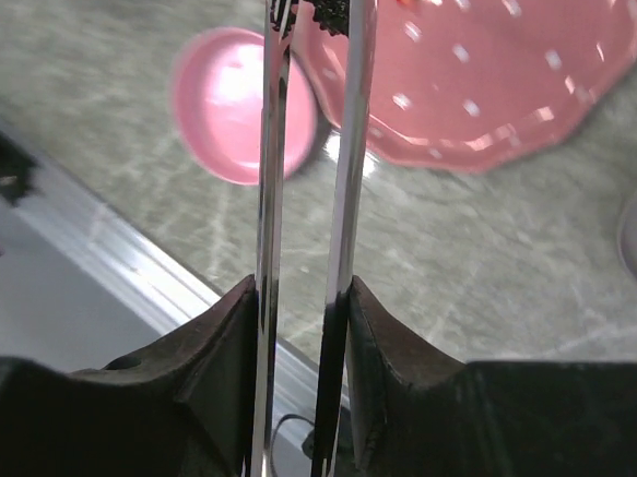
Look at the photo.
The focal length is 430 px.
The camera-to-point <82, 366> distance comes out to 0.54 meters.
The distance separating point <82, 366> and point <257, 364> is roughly 0.52 meters.
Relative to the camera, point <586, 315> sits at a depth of 0.28 meters.
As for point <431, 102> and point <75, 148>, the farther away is point <75, 148>.
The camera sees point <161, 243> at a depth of 0.42 meters.
